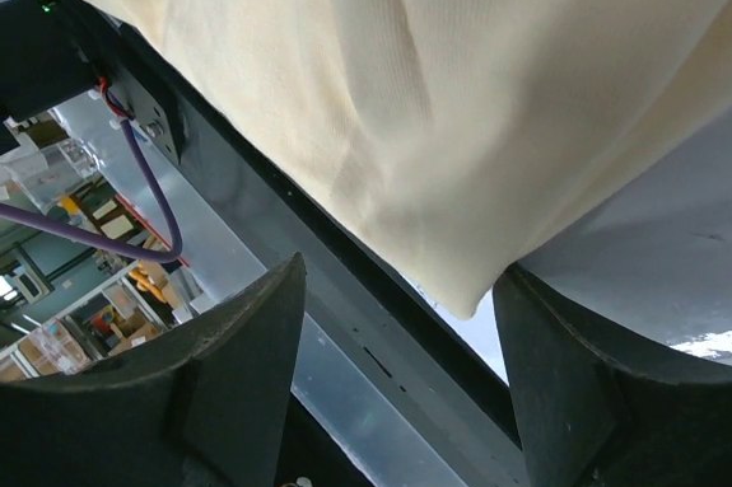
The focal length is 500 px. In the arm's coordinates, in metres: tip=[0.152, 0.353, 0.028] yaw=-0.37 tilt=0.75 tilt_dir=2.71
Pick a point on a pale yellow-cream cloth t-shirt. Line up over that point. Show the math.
Pale yellow-cream cloth t-shirt: at (462, 65)
Going straight down, the gripper lands at: (399, 267)
Error right in the picture ≈ 0.019 m
Error up in the picture ≈ 0.078 m
Picture right, in the arm's axes = (cos(yaw), sin(yaw)) = (cos(-0.37), sin(-0.37)) = (0.932, -0.362)
Picture up, in the arm's axes = (-sin(yaw), cos(yaw)) = (0.362, 0.932)
Move = error right × picture right + error up × picture up = 0.019 × (0.932, -0.362) + 0.078 × (0.362, 0.932) = (0.046, 0.066) m
New position = tip + move = (0.152, 0.353) + (0.046, 0.066) = (0.198, 0.419) m
Distance to move = √(0.046² + 0.066²) = 0.080 m
Lined up already (within 0.02 m)? 0.080 ≥ 0.02, so no
